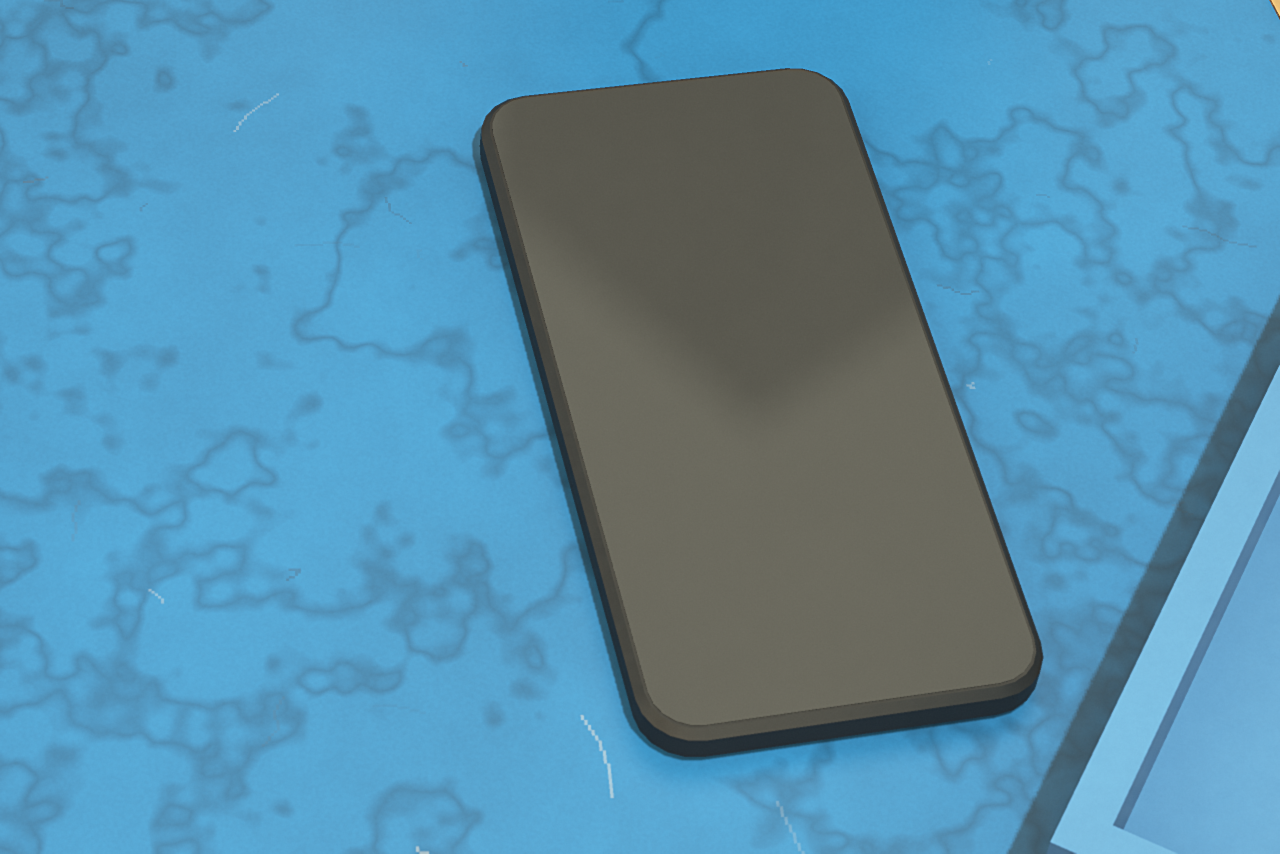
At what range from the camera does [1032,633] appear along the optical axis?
0.658 m

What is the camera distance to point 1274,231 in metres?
0.733

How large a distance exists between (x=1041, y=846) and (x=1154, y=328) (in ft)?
0.390

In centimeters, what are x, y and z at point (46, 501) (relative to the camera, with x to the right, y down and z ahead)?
(-10.3, 1.3, 66.7)

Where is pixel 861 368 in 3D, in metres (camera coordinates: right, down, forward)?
(0.040, -0.011, 0.692)

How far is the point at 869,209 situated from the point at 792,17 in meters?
0.059

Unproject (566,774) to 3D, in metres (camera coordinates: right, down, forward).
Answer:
(-0.012, 0.058, 0.641)

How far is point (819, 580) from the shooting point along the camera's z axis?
661mm

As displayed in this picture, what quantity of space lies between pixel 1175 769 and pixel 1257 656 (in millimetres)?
30

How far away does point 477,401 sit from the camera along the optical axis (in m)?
0.689

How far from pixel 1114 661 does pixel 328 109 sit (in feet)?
0.610

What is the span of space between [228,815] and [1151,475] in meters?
0.181

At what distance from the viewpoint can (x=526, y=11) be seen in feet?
2.466

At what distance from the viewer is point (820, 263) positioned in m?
0.707

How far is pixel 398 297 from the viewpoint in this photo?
2.306 feet

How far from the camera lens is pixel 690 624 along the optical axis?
2.142ft

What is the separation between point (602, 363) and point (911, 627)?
7.6 cm

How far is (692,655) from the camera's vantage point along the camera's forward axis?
2.129 ft
